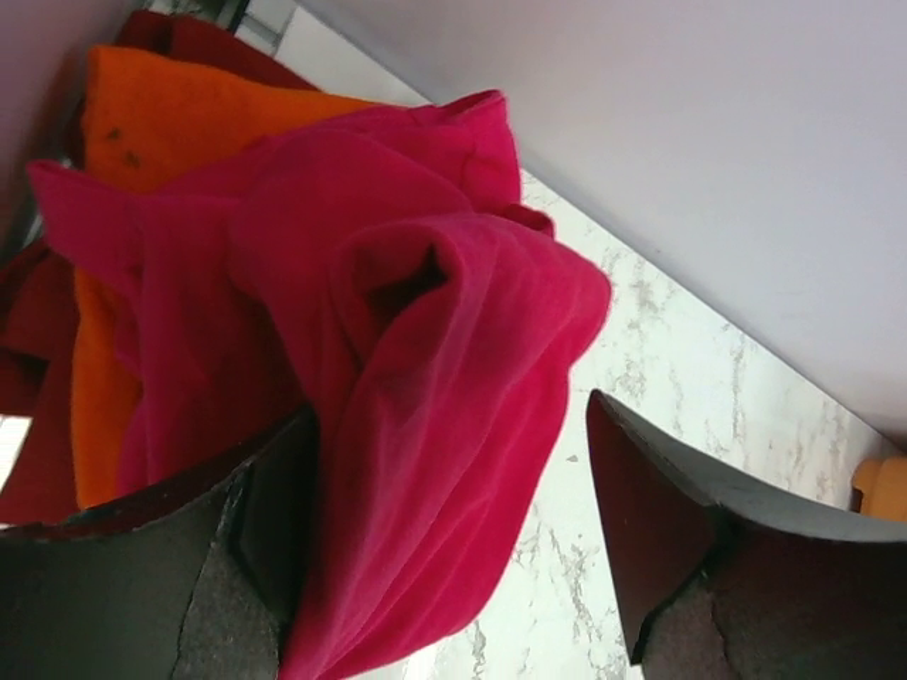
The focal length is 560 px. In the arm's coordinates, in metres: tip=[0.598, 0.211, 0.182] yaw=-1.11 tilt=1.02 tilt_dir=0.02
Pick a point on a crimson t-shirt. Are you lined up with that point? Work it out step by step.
Crimson t-shirt: at (425, 369)
Going straight down, the gripper lands at: (455, 411)
Gap right in the image ≈ -0.023 m
Gap up in the image ≈ 0.012 m
Image right, in the arm's axes = (cos(yaw), sin(yaw)) = (cos(-1.11), sin(-1.11)) = (0.445, -0.896)
Image up, in the arm's axes = (-sin(yaw), cos(yaw)) = (0.896, 0.445)
Move = gap right × image right + gap up × image up = -0.023 × (0.445, -0.896) + 0.012 × (0.896, 0.445) = (0.001, 0.026) m
New position = tip + move = (0.598, 0.211) + (0.001, 0.026) = (0.599, 0.237) m
Length of the move = √(0.001² + 0.026²) = 0.026 m
Lined up (within 0.02 m)? 0.026 ≥ 0.02, so no
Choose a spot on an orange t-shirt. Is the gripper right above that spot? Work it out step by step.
Orange t-shirt: at (170, 128)
Going straight down, the gripper lands at: (455, 411)
Gap right in the image ≈ -0.059 m
Gap up in the image ≈ 0.090 m
Image right, in the arm's axes = (cos(yaw), sin(yaw)) = (cos(-1.11), sin(-1.11)) = (0.445, -0.896)
Image up, in the arm's axes = (-sin(yaw), cos(yaw)) = (0.896, 0.445)
Move = gap right × image right + gap up × image up = -0.059 × (0.445, -0.896) + 0.090 × (0.896, 0.445) = (0.054, 0.093) m
New position = tip + move = (0.598, 0.211) + (0.054, 0.093) = (0.652, 0.304) m
Length of the move = √(0.054² + 0.093²) = 0.108 m
Lined up (within 0.02 m)? 0.108 ≥ 0.02, so no
